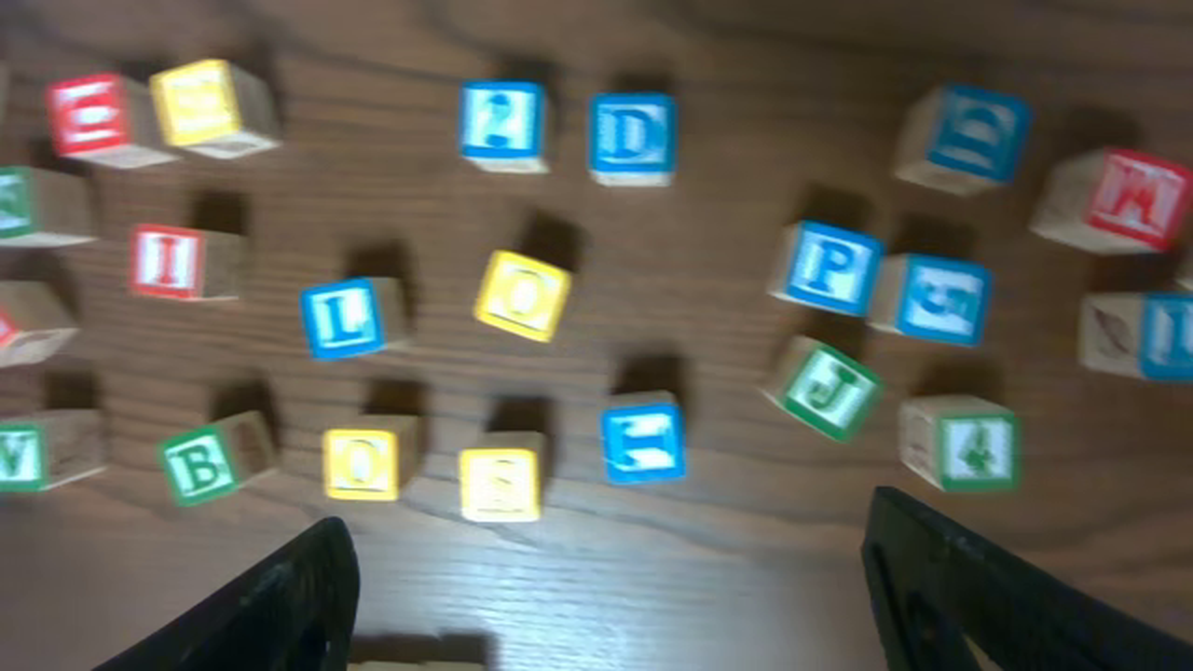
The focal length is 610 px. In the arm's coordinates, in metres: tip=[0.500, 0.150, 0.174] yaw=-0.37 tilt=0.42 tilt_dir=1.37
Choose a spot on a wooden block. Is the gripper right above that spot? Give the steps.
Wooden block: pixel (51, 440)
Going straight down, the gripper lands at: (620, 413)
Error right in the image ≈ -0.256 m
Error up in the image ≈ -0.019 m
Image right, in the arm's axes = (cos(yaw), sin(yaw)) = (cos(-0.37), sin(-0.37)) = (0.932, -0.362)
Image up, in the arm's axes = (-sin(yaw), cos(yaw)) = (0.362, 0.932)
Move = error right × image right + error up × image up = -0.256 × (0.932, -0.362) + (-0.019) × (0.362, 0.932) = (-0.245, 0.075) m
New position = tip + move = (0.500, 0.150) + (-0.245, 0.075) = (0.255, 0.225) m
Distance to move = √((-0.245)² + 0.075²) = 0.256 m
Lined up (within 0.02 m)? 0.256 ≥ 0.02, so no
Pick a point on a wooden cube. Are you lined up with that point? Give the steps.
Wooden cube: pixel (959, 431)
Going straight down, the gripper lands at: (620, 413)
Error right in the image ≈ 0.131 m
Error up in the image ≈ -0.005 m
Image right, in the arm's axes = (cos(yaw), sin(yaw)) = (cos(-0.37), sin(-0.37)) = (0.932, -0.362)
Image up, in the arm's axes = (-sin(yaw), cos(yaw)) = (0.362, 0.932)
Move = error right × image right + error up × image up = 0.131 × (0.932, -0.362) + (-0.005) × (0.362, 0.932) = (0.120, -0.052) m
New position = tip + move = (0.500, 0.150) + (0.120, -0.052) = (0.620, 0.098) m
Distance to move = √(0.120² + (-0.052)²) = 0.131 m
Lined up (within 0.02 m)? 0.131 ≥ 0.02, so no
